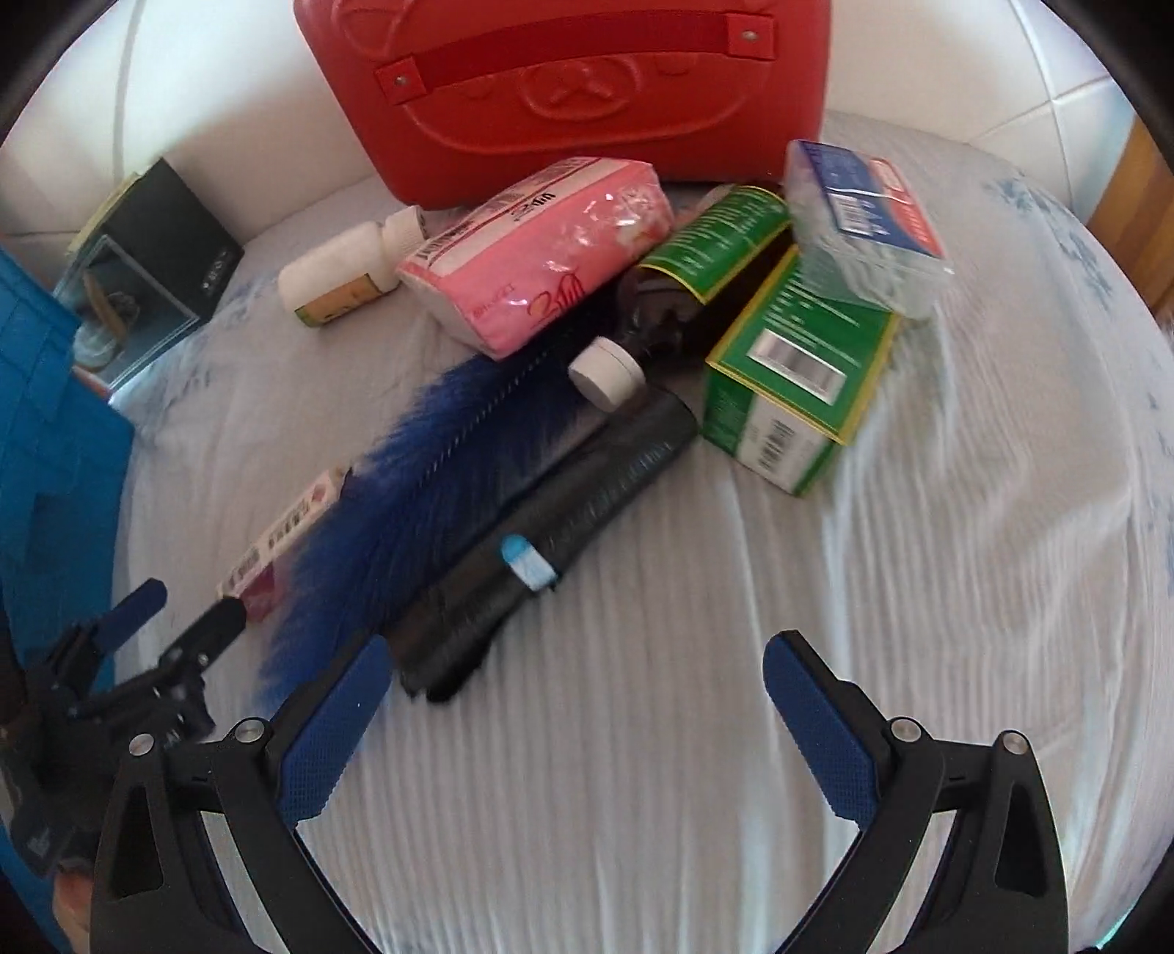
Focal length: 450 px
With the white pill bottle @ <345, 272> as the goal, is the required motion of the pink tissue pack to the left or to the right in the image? left
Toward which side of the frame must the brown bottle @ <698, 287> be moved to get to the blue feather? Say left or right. left
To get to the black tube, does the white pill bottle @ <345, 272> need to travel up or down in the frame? down
